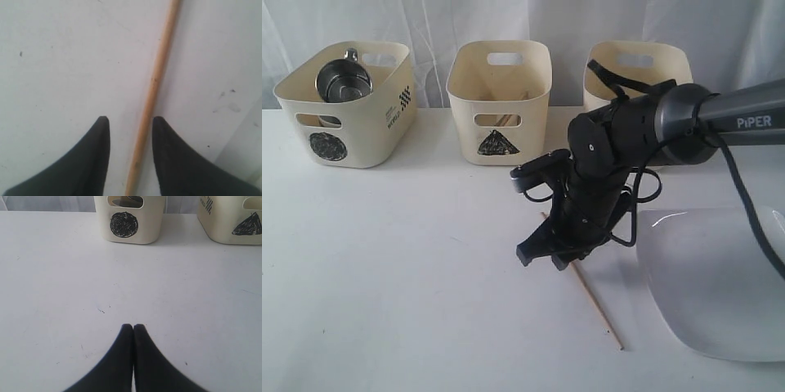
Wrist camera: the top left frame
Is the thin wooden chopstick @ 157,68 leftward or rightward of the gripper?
right
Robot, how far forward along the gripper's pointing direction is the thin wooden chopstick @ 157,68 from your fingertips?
approx. 4.2cm
